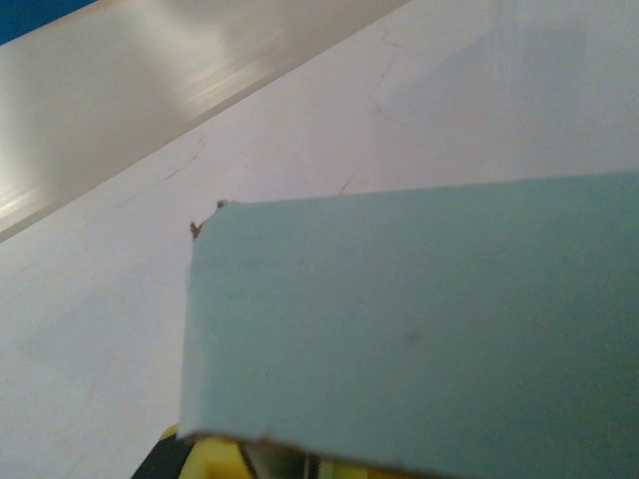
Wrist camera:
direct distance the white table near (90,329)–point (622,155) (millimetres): 325
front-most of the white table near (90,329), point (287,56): white table near (90,329)
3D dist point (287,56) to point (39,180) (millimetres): 297
